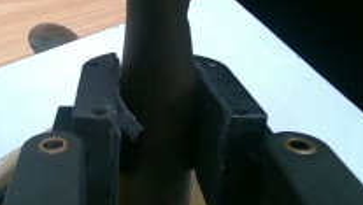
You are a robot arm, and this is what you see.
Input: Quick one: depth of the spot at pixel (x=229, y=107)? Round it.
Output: 8 centimeters
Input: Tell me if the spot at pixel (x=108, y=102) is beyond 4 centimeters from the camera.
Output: yes
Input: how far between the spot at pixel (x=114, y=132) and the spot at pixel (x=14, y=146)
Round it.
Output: 17 centimeters
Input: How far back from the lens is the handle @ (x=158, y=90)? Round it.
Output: 9 centimeters
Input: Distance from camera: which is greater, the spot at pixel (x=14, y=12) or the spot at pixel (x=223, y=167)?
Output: the spot at pixel (x=14, y=12)
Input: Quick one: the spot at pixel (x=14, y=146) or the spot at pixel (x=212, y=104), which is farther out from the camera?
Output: the spot at pixel (x=14, y=146)
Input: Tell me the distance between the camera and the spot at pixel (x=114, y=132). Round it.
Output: 8 centimeters
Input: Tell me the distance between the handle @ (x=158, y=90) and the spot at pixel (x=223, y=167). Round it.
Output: 2 centimeters
